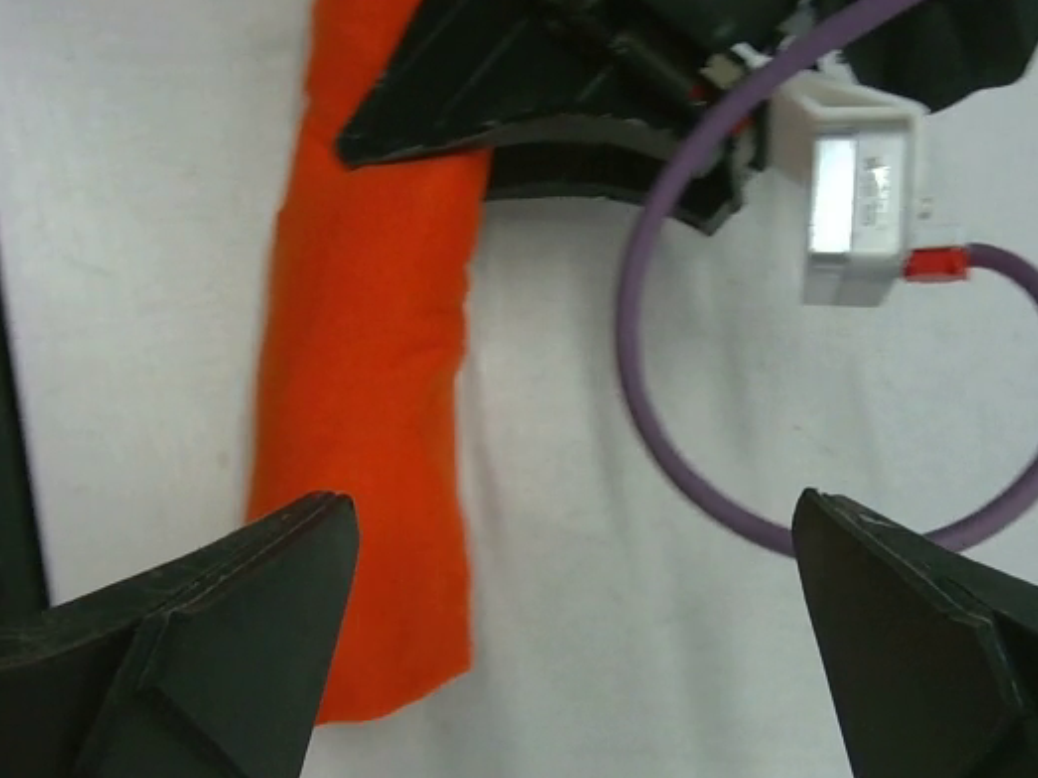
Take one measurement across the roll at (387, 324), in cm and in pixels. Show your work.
Real size ≈ 6.5 cm
Edge pixels: (266, 320), (468, 328)
Apparent size = √((468 − 266)² + (328 − 320)²) = 202 px
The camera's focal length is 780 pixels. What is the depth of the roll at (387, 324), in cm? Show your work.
Distance from the camera = focal length × real size / apparent size = 780 × 6.5 / 202 = 25.1 cm
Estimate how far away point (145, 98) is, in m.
0.264
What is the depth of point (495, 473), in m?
0.298
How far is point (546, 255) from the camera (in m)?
0.310
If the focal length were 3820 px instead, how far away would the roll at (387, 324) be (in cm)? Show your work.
Distance from the camera = focal length × real size / apparent size = 3820 × 6.5 / 202 = 122.9 cm
